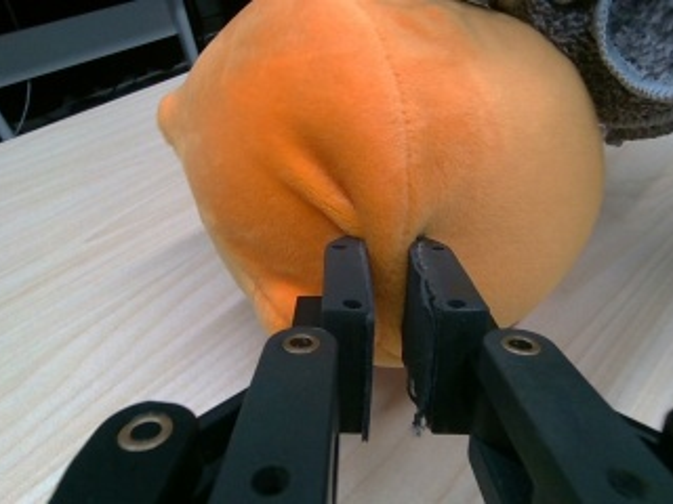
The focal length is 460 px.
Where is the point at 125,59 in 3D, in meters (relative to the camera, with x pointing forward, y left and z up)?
(1.925, 0.888, 0.809)

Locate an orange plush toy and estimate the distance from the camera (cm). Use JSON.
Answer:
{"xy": [394, 158], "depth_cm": 10.8}

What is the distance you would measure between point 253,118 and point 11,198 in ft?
0.759

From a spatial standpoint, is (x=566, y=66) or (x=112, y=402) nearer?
(x=566, y=66)

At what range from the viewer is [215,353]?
0.569ft

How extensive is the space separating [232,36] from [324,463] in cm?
10.6

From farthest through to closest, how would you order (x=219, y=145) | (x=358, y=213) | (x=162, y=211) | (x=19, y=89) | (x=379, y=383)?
1. (x=19, y=89)
2. (x=162, y=211)
3. (x=379, y=383)
4. (x=219, y=145)
5. (x=358, y=213)

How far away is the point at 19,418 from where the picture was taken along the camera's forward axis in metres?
0.160

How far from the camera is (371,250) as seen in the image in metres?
0.099

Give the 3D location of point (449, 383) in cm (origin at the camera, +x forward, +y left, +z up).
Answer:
(7.8, -1.9, -2.3)

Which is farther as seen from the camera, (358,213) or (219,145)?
(219,145)

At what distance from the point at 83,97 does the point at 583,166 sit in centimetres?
218.0

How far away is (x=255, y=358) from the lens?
170 mm

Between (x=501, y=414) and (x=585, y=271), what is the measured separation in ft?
0.476

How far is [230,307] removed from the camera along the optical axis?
190 millimetres

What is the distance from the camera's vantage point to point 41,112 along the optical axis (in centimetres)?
178.5

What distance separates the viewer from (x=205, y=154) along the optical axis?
0.118 m

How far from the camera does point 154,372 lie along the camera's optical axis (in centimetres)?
17.0
